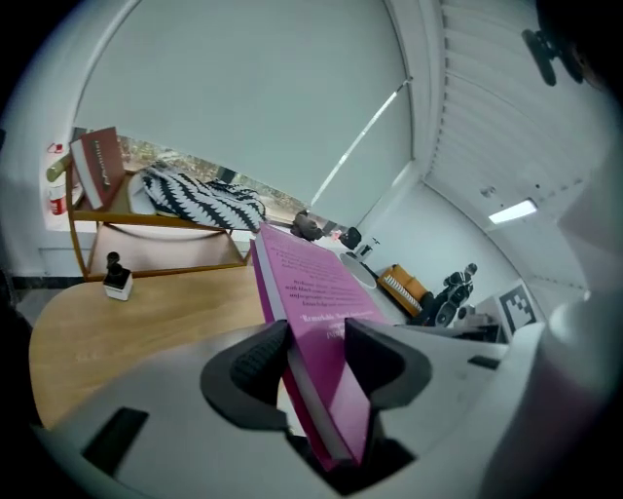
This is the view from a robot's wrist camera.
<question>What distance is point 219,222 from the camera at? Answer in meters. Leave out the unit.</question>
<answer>0.384</answer>
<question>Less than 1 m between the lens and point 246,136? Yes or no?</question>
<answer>yes</answer>
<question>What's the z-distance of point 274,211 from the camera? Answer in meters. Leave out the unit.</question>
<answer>1.520</answer>
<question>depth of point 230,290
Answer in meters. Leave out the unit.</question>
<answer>0.508</answer>
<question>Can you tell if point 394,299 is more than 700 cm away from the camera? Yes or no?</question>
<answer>no</answer>
